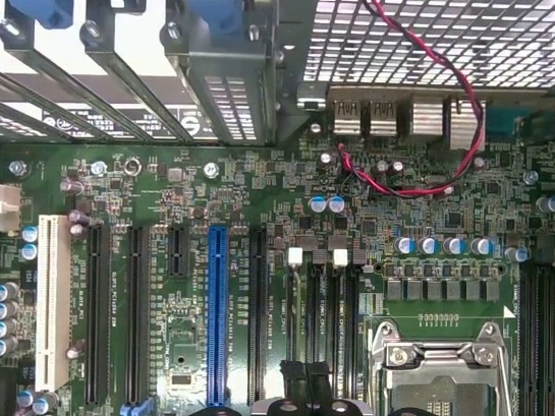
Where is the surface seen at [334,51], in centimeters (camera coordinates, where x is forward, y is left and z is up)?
(14.7, -2.1, 5.7)

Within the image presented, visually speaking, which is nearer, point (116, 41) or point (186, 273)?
point (116, 41)

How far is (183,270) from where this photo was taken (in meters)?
0.21

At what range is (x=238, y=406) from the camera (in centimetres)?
20.5

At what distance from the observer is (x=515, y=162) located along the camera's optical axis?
0.706ft

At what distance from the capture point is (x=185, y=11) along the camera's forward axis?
102mm

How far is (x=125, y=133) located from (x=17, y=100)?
0.05 m

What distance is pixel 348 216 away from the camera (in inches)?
8.36

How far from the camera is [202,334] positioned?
208 mm

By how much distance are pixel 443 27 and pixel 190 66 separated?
0.262ft

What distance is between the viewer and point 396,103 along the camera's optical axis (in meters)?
0.19

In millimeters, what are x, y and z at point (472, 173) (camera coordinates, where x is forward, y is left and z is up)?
(214, -105, 19)

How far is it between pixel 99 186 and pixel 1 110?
2.38 inches

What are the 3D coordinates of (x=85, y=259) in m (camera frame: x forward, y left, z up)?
(0.210, 0.101, -0.027)

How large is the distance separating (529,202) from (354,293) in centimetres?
10.8

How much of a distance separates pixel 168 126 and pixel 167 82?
0.177ft

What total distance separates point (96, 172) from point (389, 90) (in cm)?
15.2

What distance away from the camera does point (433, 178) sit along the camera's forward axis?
0.21 metres

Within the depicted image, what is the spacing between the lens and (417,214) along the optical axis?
21.3cm

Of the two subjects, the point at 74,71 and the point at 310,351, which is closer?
the point at 74,71

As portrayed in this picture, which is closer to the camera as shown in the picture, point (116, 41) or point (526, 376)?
point (116, 41)
